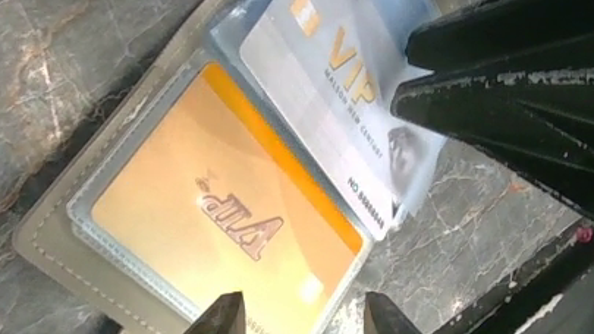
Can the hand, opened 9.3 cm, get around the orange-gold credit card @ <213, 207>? yes
